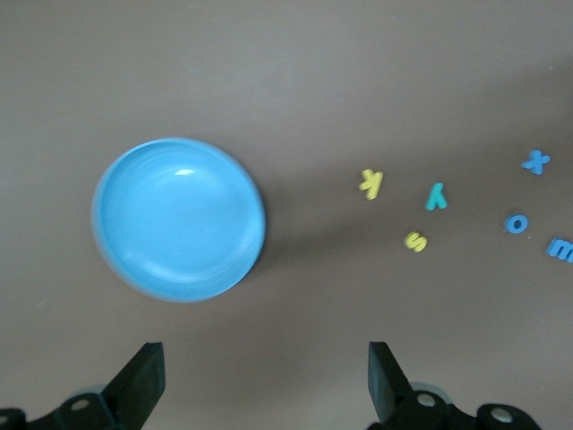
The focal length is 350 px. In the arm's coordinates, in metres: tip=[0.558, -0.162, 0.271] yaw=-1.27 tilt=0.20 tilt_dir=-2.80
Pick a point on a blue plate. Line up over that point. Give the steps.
Blue plate: pixel (177, 212)
Going straight down, the gripper lands at: (278, 206)
Error right in the picture ≈ -0.123 m
Error up in the picture ≈ -0.003 m
Picture right, in the arm's axes = (cos(yaw), sin(yaw)) = (cos(-1.27), sin(-1.27)) = (0.296, -0.955)
Picture up, in the arm's axes = (-sin(yaw), cos(yaw)) = (0.955, 0.296)
Move = error right · picture right + error up · picture up = -0.123 · (0.296, -0.955) + (-0.003) · (0.955, 0.296) = (-0.039, 0.117) m
New position = tip + move = (0.558, -0.162) + (-0.039, 0.117) = (0.519, -0.045) m
Distance to move = √((-0.039)² + 0.117²) = 0.123 m
Lined up already (within 0.02 m)? 0.123 ≥ 0.02, so no
